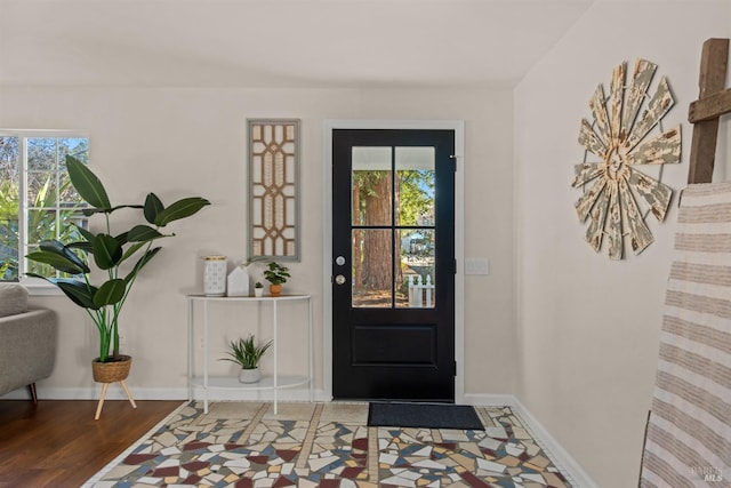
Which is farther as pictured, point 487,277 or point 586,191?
point 487,277

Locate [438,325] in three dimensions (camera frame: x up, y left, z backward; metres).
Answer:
(-0.60, -0.54, -3.66)

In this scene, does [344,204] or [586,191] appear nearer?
[586,191]

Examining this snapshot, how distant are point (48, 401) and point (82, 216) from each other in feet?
4.57

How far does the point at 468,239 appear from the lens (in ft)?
12.0

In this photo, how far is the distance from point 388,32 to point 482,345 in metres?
2.27

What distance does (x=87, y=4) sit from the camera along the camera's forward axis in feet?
7.84

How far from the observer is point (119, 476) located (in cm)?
250

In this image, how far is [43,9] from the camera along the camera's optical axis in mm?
2453

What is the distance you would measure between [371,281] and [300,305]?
1.85 ft

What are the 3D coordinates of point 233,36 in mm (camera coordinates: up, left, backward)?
(1168, 741, -2756)

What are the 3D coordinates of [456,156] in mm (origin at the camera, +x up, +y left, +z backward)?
(653, -674, -3641)

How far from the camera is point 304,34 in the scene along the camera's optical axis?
8.94ft

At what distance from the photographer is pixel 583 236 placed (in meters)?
2.46

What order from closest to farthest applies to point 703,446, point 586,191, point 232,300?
1. point 703,446
2. point 586,191
3. point 232,300

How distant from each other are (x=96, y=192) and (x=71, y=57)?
857 mm

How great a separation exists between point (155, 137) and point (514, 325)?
3011 mm

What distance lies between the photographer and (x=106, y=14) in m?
2.49

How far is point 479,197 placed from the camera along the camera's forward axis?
366 centimetres

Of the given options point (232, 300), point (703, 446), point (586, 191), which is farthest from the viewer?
point (232, 300)

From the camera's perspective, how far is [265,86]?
3.63m

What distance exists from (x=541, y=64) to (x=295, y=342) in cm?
254

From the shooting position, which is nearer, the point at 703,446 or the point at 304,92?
the point at 703,446
